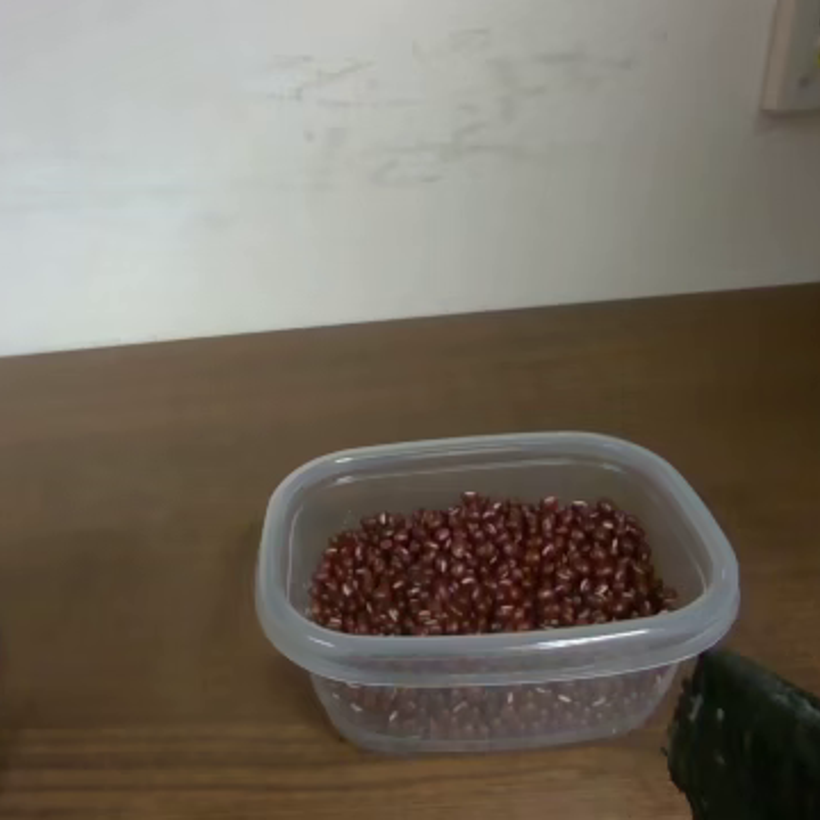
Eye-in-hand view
Operator: Looking at the bowl at column 554, row 686, how wide is it in cm?
Robot: 15.4
